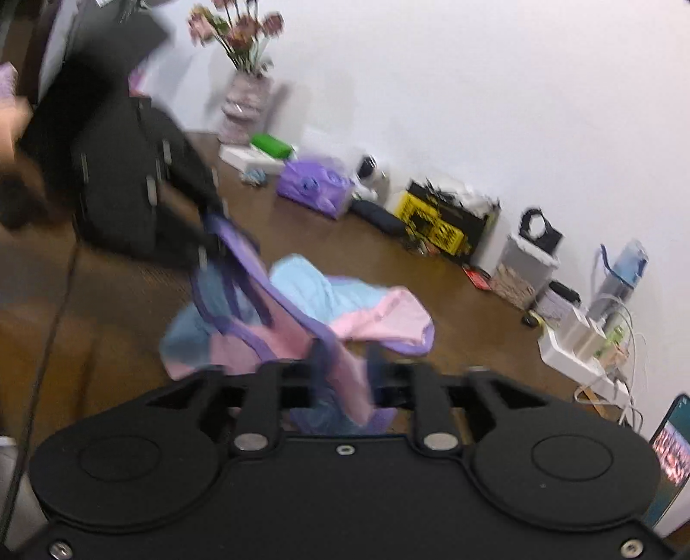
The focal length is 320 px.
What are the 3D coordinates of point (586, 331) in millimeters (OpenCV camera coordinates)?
(369, 95, 386)

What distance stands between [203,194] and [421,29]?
76.8 cm

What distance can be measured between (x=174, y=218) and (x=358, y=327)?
211 millimetres

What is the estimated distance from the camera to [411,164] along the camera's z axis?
751 mm

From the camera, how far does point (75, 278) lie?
0.783 feet

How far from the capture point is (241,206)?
0.531 metres

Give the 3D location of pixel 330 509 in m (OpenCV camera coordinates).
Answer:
(-0.002, 0.037, 0.040)

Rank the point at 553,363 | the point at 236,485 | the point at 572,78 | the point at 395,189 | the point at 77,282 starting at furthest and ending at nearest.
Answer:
the point at 395,189
the point at 572,78
the point at 553,363
the point at 77,282
the point at 236,485

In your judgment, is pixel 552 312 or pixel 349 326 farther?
pixel 552 312

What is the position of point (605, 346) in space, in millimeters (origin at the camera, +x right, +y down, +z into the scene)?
(416, 122, 382)

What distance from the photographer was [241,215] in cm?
49.9

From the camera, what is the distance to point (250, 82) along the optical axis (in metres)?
0.819

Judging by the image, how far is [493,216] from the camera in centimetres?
60.1

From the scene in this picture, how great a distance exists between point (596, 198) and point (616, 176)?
0.070 m

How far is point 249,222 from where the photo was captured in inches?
19.31

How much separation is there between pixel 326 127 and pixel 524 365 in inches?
31.04

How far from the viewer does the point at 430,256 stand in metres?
0.637

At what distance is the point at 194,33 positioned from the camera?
0.680 metres

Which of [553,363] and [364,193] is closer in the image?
[553,363]

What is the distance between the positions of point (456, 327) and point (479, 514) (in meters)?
0.419

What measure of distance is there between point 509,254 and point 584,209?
211 millimetres

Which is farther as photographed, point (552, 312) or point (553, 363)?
point (552, 312)

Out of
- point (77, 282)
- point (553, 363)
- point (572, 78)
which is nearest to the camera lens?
point (77, 282)
